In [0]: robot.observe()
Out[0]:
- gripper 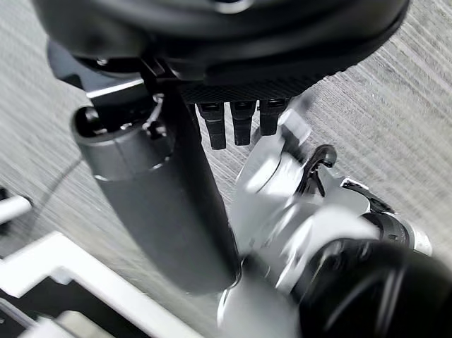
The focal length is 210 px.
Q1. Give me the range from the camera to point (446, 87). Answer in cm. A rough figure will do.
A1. 55 cm

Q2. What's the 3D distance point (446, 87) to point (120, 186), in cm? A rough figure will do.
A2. 81 cm

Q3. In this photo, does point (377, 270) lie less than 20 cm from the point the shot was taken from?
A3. yes

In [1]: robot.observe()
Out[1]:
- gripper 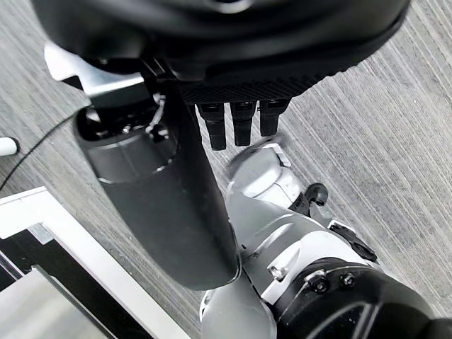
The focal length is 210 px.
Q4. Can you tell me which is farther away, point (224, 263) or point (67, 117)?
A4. point (67, 117)

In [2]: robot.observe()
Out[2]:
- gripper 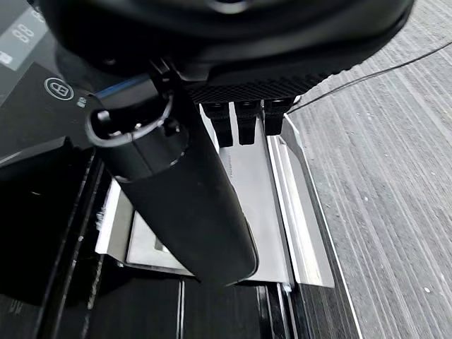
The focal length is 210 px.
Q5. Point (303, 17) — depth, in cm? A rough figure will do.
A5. 4 cm

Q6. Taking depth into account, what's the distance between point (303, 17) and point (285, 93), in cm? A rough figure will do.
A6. 3 cm

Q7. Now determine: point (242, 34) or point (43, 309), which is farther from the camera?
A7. point (43, 309)

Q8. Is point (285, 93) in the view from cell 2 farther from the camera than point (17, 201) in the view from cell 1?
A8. no

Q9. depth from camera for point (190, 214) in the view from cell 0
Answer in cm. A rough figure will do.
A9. 7 cm

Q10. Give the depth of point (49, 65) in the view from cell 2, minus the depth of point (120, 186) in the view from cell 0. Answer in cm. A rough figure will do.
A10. 11 cm

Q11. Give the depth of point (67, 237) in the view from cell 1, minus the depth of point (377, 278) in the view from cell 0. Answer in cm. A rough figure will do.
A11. 60 cm

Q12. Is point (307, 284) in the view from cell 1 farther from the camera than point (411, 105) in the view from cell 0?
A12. no

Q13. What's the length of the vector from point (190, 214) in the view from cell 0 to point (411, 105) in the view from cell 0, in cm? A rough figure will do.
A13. 74 cm

